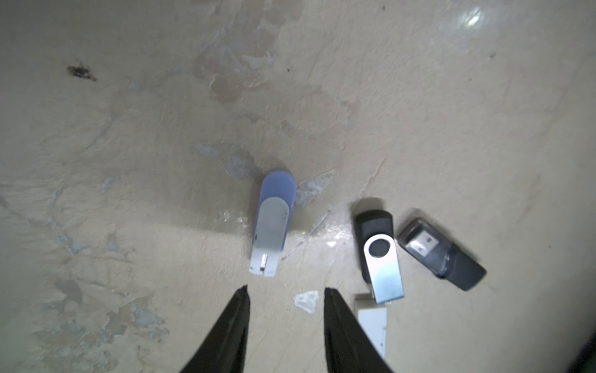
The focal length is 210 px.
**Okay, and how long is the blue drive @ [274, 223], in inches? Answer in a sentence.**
In real life, the blue drive @ [274, 223] is about 2.4 inches long.

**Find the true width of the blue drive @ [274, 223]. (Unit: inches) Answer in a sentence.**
For the blue drive @ [274, 223], the width is 0.7 inches.

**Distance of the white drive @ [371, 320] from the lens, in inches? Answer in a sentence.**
From the viewpoint of this photo, the white drive @ [371, 320] is 5.2 inches away.

